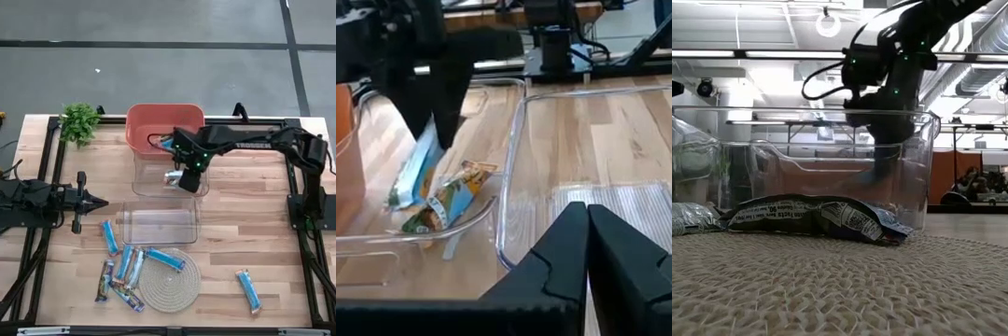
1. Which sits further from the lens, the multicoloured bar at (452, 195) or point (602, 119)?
Comparing the multicoloured bar at (452, 195) and point (602, 119), the more distant object is point (602, 119).
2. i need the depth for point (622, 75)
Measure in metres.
The estimated depth of point (622, 75) from the camera is 0.670 metres.
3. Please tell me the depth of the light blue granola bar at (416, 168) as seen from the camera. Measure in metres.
The distance between the lens and the light blue granola bar at (416, 168) is 0.350 metres.
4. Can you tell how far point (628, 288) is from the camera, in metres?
From the viewpoint of this photo, point (628, 288) is 0.065 metres away.
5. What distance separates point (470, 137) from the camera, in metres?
The distance between the lens and point (470, 137) is 0.555 metres.
